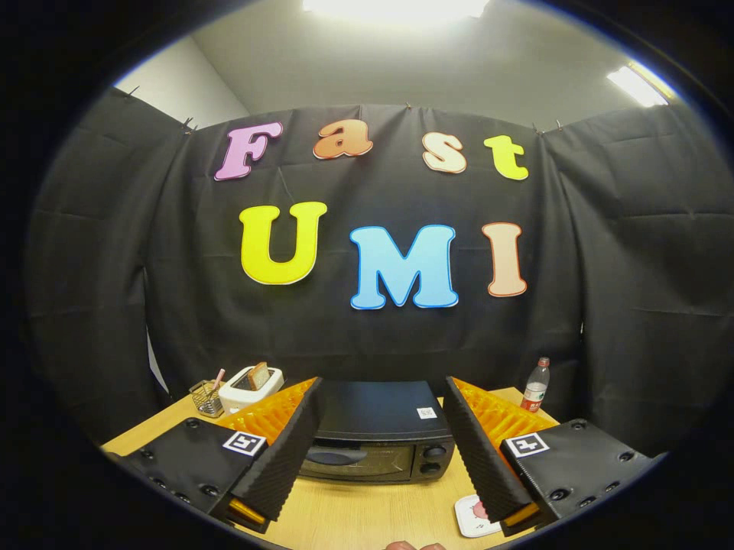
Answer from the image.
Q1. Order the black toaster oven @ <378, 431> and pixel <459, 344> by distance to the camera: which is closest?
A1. black toaster oven @ <378, 431>

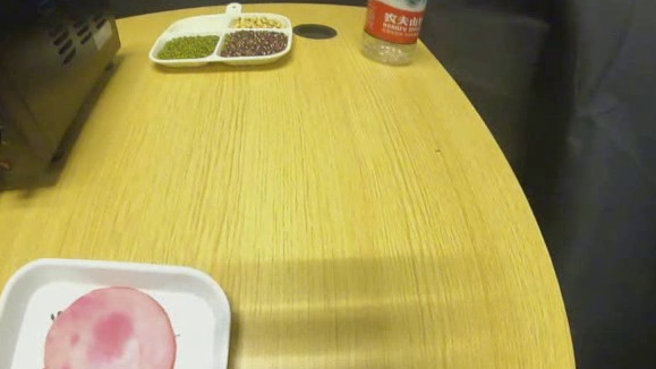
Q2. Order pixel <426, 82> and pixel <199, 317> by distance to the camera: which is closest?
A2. pixel <199, 317>

